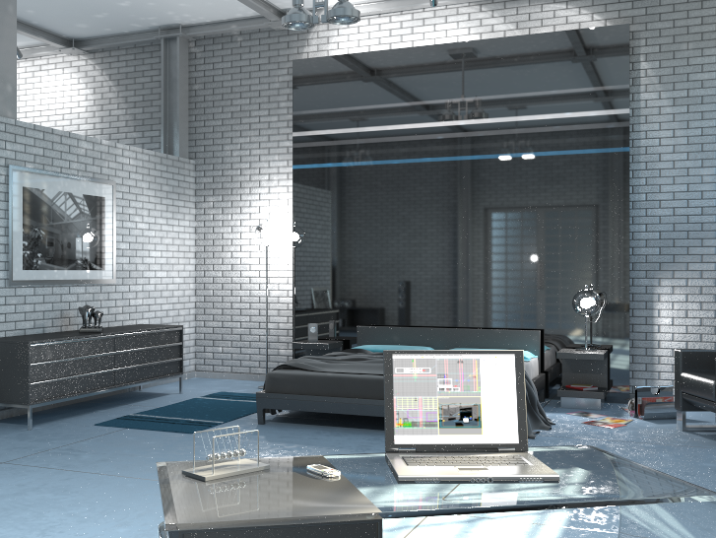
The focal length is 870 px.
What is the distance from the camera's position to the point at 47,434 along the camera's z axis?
21.0ft

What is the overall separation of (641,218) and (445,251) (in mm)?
1849

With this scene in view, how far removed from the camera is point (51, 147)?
763 cm

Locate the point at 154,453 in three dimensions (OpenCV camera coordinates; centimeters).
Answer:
(-136, 124, 576)

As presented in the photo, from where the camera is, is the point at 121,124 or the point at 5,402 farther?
the point at 121,124

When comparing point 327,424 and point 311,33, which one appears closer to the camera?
point 327,424

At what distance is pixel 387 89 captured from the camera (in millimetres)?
9019

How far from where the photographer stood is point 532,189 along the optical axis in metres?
8.52

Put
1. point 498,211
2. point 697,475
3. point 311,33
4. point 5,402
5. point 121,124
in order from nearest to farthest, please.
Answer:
point 697,475 < point 5,402 < point 498,211 < point 311,33 < point 121,124

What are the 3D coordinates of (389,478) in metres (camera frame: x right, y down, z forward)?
(0.08, 0.51, 2.12)

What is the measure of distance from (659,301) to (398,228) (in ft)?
8.43

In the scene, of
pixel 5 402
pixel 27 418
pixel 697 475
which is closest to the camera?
pixel 697 475

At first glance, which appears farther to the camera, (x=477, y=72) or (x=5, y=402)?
(x=477, y=72)

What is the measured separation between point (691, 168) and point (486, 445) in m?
6.58

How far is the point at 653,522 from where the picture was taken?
8.01ft

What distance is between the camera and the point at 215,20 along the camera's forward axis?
378 inches

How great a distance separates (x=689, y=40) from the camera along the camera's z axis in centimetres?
819

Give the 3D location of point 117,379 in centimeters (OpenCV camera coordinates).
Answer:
(-214, 99, 766)

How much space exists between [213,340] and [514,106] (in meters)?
4.17

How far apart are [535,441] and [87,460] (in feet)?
10.2

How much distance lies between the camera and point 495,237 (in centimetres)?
863

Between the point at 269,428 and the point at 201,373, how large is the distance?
3341 millimetres

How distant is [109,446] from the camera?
597 cm
